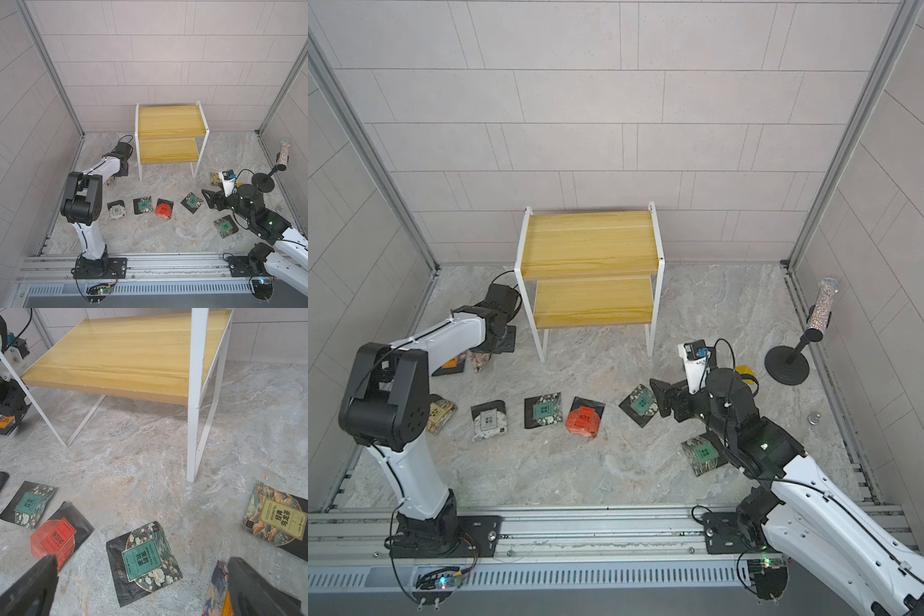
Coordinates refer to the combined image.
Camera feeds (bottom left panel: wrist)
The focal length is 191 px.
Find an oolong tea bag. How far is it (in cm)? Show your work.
Pixel: (285, 520)
Endpoints: (279, 546), (297, 497)
Apparent size = √((297 − 279)² + (546 − 497)²) = 52 px
True size ≈ 7.4 cm
Distance from the camera = focal length × true size / apparent size = 191 × 7.4 / 52 = 27.2 cm
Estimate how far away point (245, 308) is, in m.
0.423
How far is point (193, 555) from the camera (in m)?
0.263
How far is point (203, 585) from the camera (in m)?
0.241
